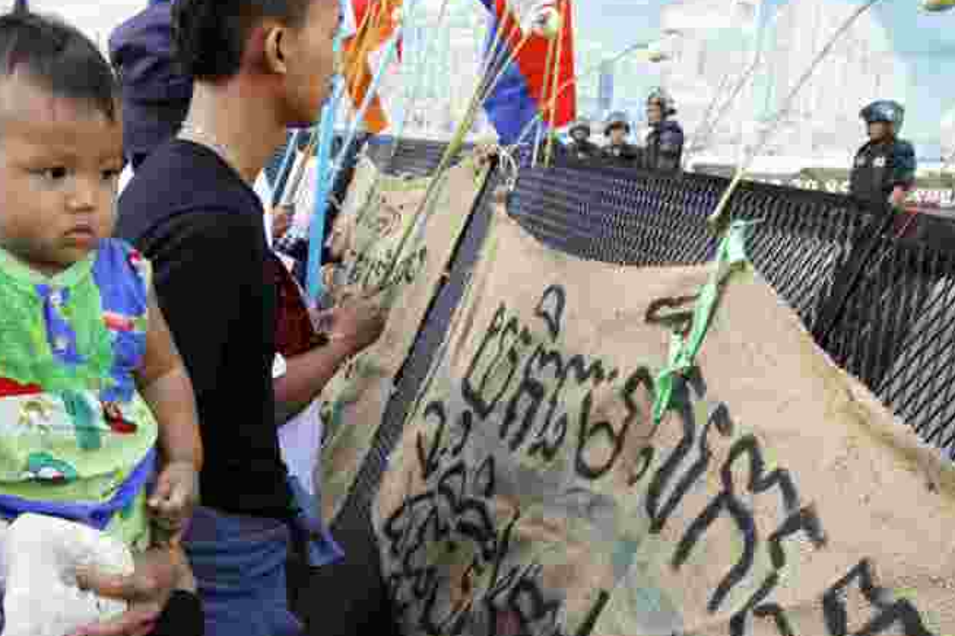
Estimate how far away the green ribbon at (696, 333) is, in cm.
165.8
